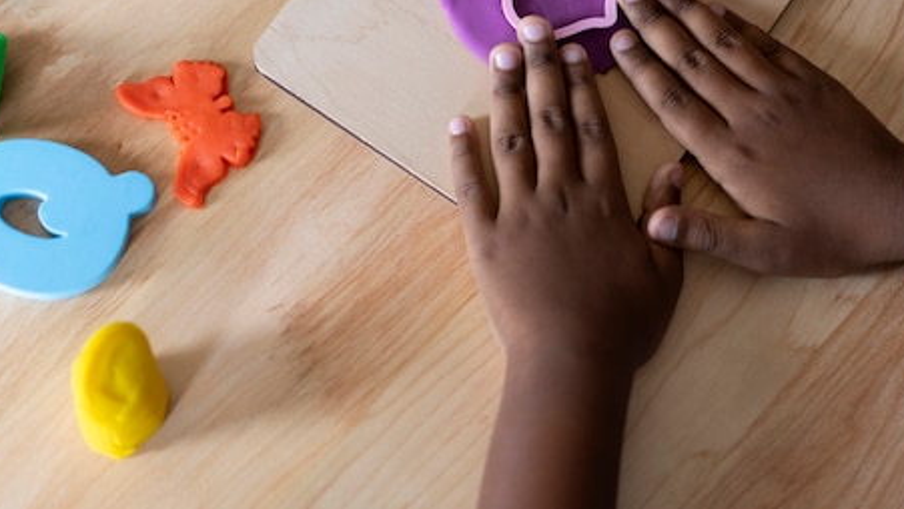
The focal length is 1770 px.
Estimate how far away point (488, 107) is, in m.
0.668
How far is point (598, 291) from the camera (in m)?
0.634
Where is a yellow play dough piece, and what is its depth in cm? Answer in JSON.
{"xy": [119, 389], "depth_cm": 61.1}
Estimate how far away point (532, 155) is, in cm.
65.8
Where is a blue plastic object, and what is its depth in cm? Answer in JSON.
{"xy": [63, 213], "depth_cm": 64.4}
